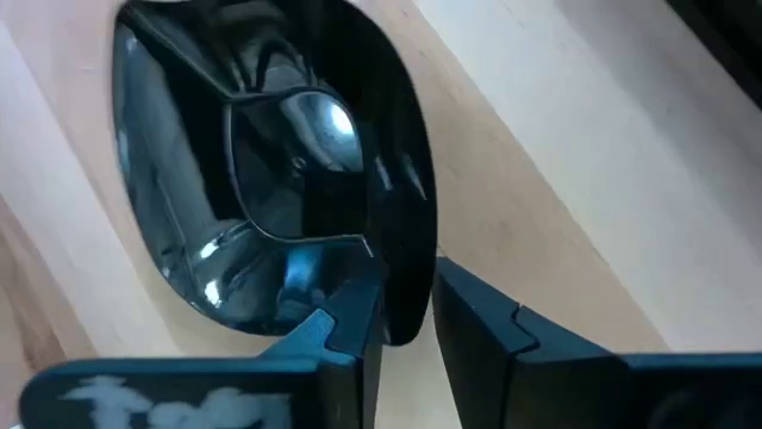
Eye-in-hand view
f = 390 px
<question>What's the left-right and up-down distance between where the gripper is pointing and the rounded black glossy plate near <263, 168>? No need to be exact.</question>
<answer>47 millimeters left / 25 millimeters up</answer>
<question>Tool tip moves 40 millimeters along its heading. Still short of the rounded black glossy plate near <263, 168> afterwards? True or false?</question>
<answer>False</answer>
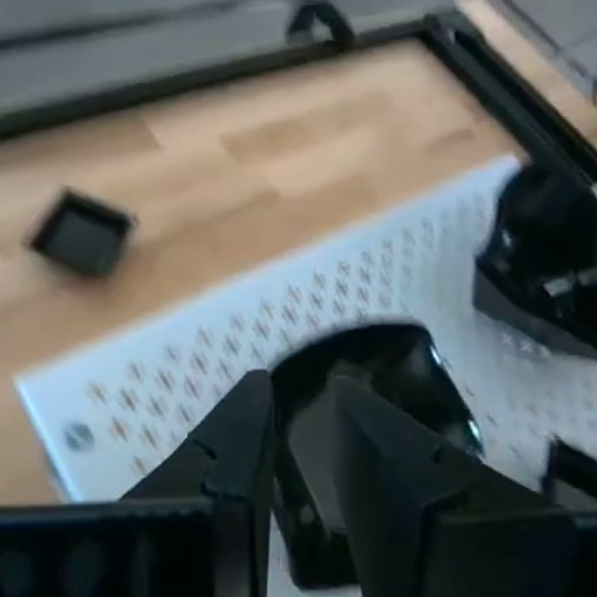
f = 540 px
<question>Tool tip moves 66 millimeters along its heading. Still short of the board near <204, 365> afterwards? True or false?</question>
<answer>True</answer>
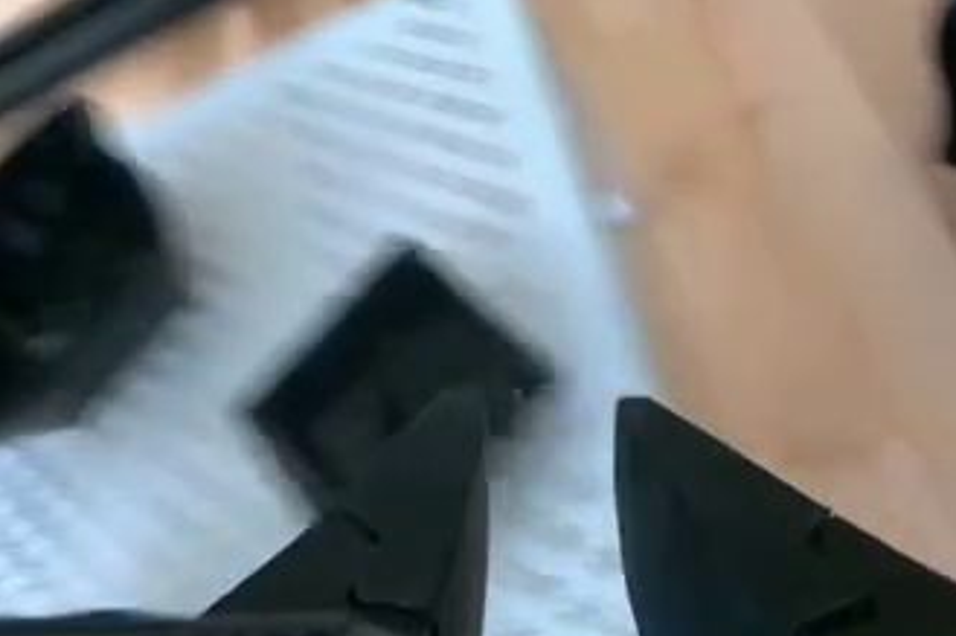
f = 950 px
<question>Tool tip moves 80 millimeters along its heading. Still short of the square plate near <399, 367> afterwards? True or false?</question>
<answer>True</answer>
